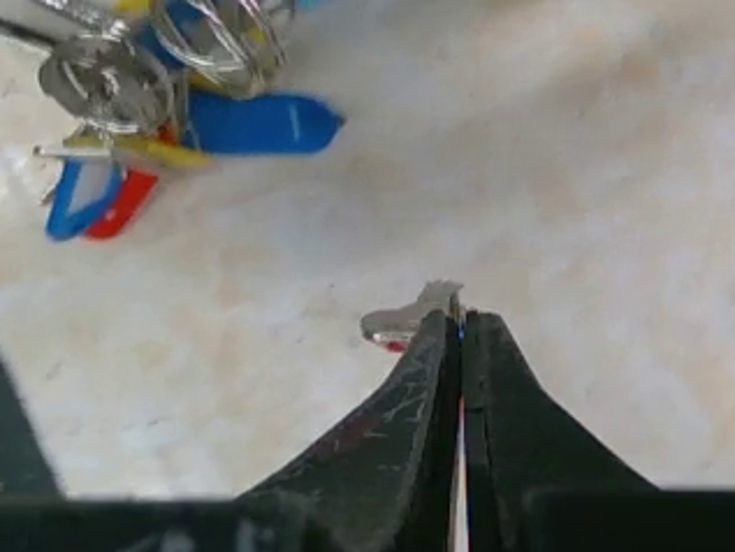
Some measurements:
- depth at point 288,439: 29 cm.
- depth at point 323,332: 28 cm.
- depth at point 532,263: 29 cm.
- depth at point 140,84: 20 cm.
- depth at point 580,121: 28 cm.
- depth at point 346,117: 27 cm.
